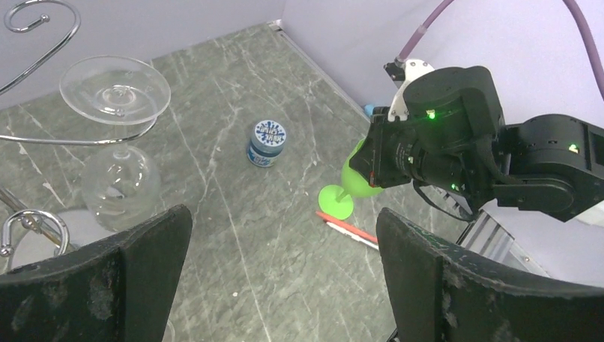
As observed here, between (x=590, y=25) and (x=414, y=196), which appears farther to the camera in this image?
(x=414, y=196)

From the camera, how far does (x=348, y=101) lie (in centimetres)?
79.3

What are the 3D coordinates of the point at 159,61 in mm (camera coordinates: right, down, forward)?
(-301, -232, 674)

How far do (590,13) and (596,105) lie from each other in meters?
0.140

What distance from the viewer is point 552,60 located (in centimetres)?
51.9

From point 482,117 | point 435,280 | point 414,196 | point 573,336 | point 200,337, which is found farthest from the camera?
point 414,196

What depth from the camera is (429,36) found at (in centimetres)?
63.5

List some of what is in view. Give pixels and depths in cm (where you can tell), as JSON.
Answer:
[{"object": "wine glass rack", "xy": [31, 214]}, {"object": "small jar", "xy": [267, 143], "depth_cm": 57.0}]

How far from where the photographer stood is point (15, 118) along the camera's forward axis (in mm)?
522

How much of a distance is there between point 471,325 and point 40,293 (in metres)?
0.088

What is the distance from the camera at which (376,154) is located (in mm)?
397

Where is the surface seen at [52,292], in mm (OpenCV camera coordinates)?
(-51, 25, 64)

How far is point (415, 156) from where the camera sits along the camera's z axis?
352 mm

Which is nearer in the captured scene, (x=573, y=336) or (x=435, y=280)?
(x=573, y=336)

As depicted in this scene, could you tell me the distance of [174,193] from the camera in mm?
543

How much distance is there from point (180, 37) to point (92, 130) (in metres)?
0.271

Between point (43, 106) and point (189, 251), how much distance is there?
365 millimetres

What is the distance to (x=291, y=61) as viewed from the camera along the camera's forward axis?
0.803 metres
